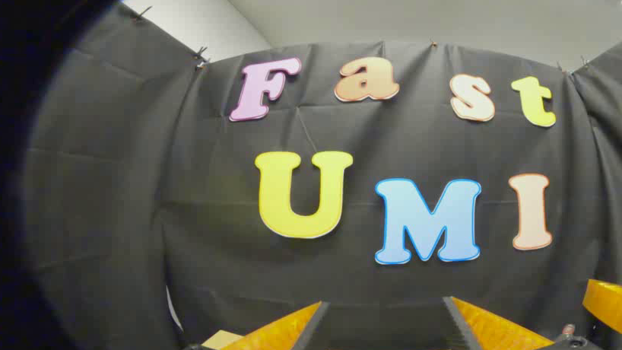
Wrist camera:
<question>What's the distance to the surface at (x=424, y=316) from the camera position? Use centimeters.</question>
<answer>I'd say 66.8 centimeters.</answer>
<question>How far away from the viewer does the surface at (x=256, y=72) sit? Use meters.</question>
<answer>The surface at (x=256, y=72) sits about 1.086 meters away.</answer>
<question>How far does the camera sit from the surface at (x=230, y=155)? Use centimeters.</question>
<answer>Depth: 100.1 centimeters.</answer>
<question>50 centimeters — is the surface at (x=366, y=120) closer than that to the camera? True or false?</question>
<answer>false</answer>
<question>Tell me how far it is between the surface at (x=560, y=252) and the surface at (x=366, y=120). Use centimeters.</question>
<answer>Looks like 93.2 centimeters.</answer>
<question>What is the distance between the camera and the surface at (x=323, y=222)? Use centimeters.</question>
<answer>It's 84.8 centimeters away.</answer>
